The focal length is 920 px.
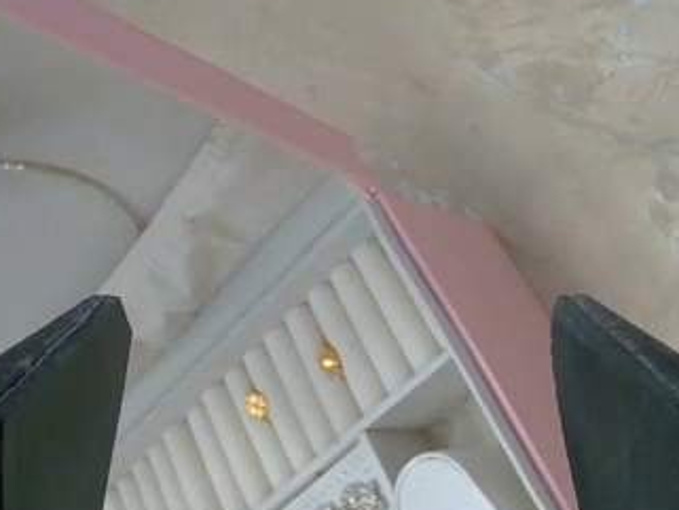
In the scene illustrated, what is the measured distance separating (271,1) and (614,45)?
0.211 meters

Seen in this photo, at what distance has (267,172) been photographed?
1.090 feet

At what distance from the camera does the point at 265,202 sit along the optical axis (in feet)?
1.130

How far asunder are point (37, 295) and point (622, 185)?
0.755 ft

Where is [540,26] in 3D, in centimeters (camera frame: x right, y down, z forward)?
(8.6, -9.8, 39.1)

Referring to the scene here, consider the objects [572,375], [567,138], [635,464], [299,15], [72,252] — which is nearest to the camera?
[635,464]

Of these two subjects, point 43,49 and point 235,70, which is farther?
point 235,70

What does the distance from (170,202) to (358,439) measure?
108 mm

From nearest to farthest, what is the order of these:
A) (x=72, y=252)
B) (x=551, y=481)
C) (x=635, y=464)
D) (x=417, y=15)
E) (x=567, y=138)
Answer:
(x=635, y=464) → (x=551, y=481) → (x=72, y=252) → (x=567, y=138) → (x=417, y=15)

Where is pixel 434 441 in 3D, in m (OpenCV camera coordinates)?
(0.032, 0.063, 0.315)

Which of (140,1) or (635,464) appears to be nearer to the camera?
(635,464)

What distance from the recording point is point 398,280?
13.11 inches

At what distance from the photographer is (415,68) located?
0.432 m

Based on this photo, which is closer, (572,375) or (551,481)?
(572,375)

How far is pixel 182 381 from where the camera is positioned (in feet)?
1.276

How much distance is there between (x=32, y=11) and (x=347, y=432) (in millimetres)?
177

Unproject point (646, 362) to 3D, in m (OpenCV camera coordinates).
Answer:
(0.036, 0.013, 0.109)

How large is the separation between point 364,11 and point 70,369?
0.370 meters

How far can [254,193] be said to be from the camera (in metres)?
0.338

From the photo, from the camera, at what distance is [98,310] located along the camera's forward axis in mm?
135

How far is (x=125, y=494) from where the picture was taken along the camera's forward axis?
0.414 meters

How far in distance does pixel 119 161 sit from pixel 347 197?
0.082 meters

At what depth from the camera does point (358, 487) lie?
0.323m
